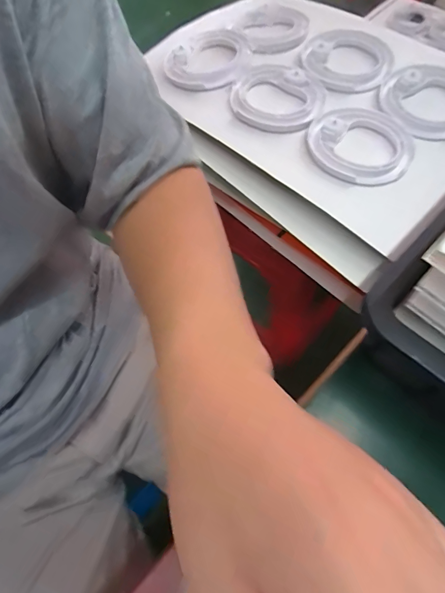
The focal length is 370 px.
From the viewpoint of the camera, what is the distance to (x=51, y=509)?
1.279ft

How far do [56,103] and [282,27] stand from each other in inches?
21.67

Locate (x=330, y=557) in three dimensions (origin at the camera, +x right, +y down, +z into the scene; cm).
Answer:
(3.3, 7.9, 11.3)

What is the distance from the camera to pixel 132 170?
27.0cm

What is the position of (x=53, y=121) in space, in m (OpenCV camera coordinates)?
(-0.101, -0.105, 0.224)

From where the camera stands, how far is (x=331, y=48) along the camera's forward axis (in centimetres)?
58.5

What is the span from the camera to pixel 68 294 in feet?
1.191

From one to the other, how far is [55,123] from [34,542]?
38.2cm

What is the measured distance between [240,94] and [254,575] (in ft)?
1.796

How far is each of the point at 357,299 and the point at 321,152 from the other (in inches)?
7.79

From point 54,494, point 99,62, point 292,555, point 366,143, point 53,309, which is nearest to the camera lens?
point 292,555

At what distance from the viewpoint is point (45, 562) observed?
35.8 centimetres

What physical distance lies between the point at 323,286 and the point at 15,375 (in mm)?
393

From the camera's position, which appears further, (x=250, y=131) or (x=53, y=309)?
(x=250, y=131)

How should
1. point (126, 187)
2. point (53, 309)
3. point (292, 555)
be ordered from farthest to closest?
point (53, 309) → point (126, 187) → point (292, 555)

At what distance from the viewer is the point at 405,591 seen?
0.353 ft

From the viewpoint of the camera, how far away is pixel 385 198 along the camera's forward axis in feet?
1.482

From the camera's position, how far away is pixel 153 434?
44.1cm

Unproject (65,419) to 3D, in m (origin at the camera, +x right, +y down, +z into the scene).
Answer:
(-0.164, 0.129, 0.390)

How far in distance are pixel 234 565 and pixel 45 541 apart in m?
0.335

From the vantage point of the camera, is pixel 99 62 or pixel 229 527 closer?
pixel 229 527

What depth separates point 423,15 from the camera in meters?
1.215

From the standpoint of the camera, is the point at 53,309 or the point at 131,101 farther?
the point at 53,309
